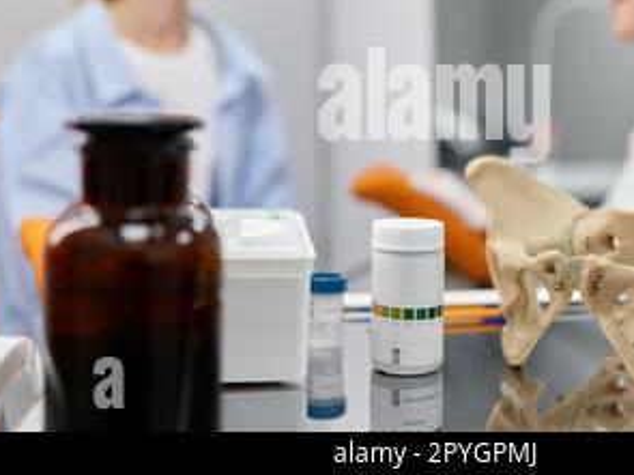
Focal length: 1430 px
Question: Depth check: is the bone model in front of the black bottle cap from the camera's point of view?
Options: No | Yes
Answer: No

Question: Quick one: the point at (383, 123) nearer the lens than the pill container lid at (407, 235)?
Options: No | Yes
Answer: No

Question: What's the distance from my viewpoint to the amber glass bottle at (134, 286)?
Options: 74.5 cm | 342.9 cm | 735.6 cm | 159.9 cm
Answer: 74.5 cm

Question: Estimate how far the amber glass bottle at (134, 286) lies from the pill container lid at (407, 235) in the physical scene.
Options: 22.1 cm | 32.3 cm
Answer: 22.1 cm

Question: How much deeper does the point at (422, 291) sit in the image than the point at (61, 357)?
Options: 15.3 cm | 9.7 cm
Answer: 15.3 cm

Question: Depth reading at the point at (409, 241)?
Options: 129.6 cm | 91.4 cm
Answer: 91.4 cm

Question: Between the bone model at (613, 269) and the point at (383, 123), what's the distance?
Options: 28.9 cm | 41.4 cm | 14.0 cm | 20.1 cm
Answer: 28.9 cm

